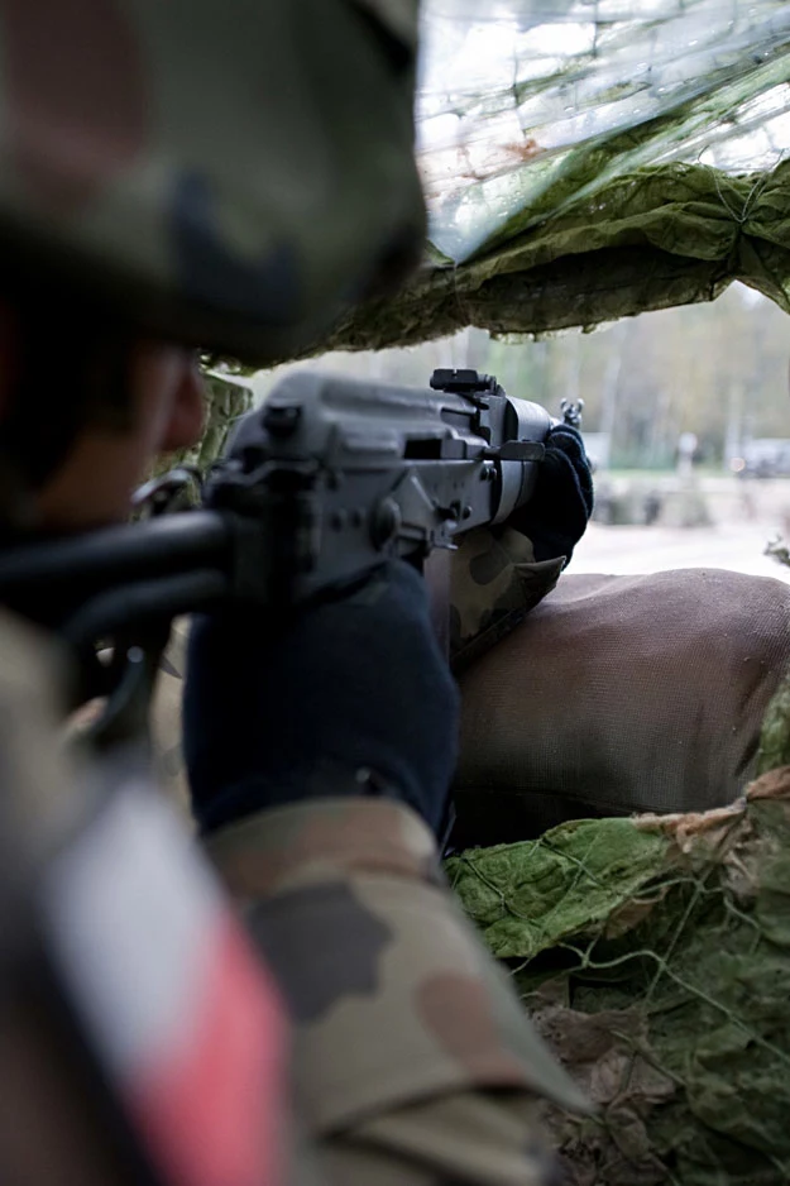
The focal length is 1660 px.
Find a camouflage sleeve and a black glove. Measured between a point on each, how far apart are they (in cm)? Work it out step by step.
Camouflage sleeve: pixel (493, 589), depth ~ 110.5 cm
Black glove: pixel (322, 706), depth ~ 69.0 cm
Offset in the image plane ~ 10.8 cm
Depth offset = 110.5 - 69.0 = 41.5 cm
Straight-line distance = sqrt(offset in the image plane**2 + depth offset**2) = sqrt(10.8**2 + 41.5**2) = 42.9 cm
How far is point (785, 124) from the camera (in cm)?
108.9
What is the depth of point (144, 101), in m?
0.574
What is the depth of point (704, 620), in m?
1.060
